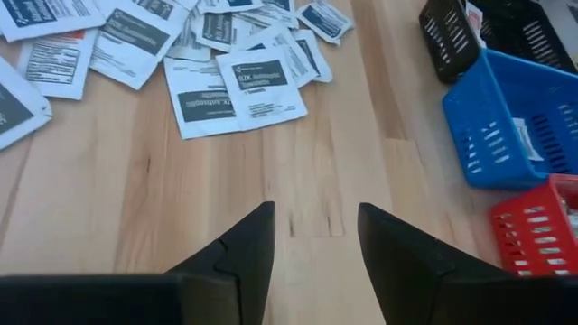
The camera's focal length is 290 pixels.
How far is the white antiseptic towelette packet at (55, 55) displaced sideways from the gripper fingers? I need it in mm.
143 mm left

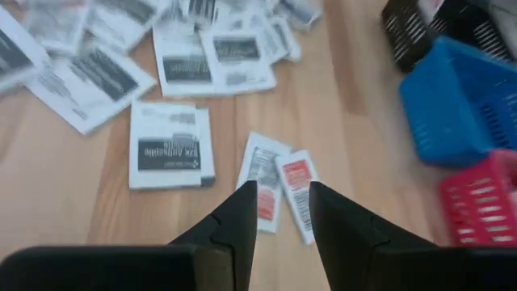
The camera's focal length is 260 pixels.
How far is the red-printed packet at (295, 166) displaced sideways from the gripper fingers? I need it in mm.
16 mm right

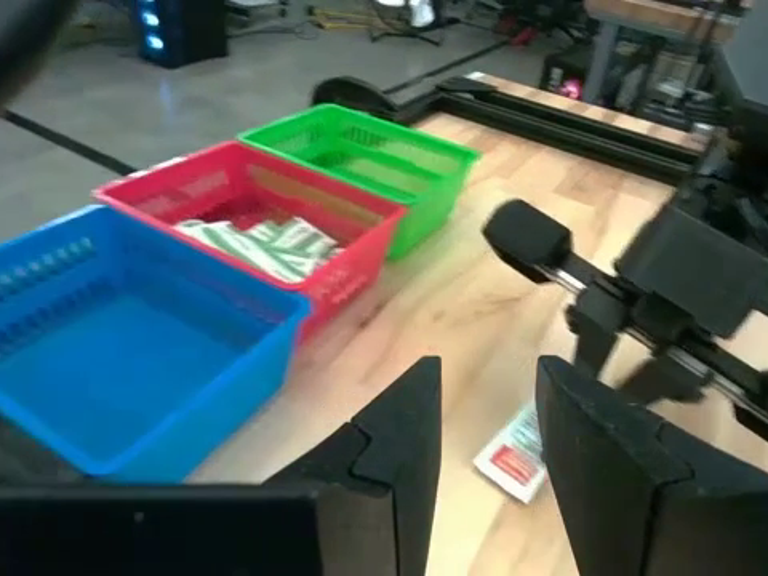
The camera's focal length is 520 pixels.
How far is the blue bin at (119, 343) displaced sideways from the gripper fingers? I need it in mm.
189 mm left

